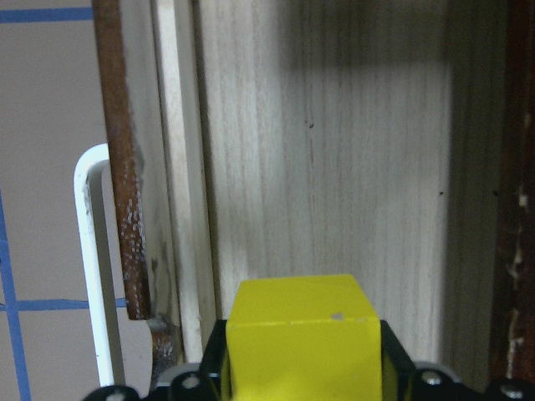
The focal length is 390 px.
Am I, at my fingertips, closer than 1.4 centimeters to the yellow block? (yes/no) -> no
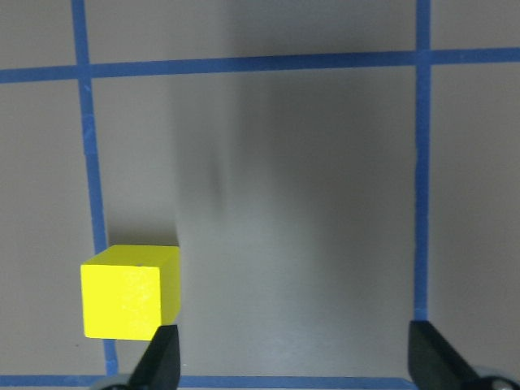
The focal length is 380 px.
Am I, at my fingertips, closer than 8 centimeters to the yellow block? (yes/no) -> no
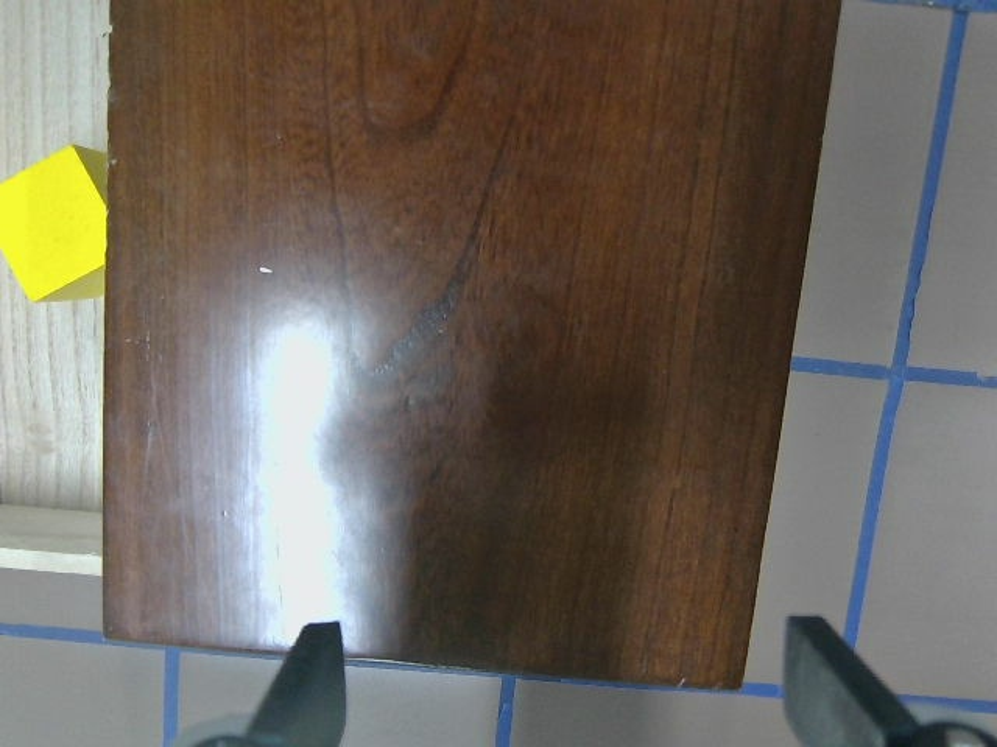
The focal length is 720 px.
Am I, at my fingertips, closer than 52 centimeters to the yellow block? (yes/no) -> yes
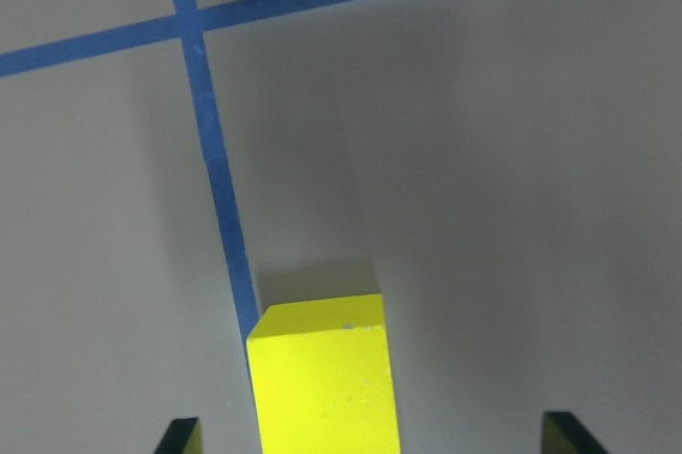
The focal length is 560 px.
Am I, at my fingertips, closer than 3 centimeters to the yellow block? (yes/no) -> no
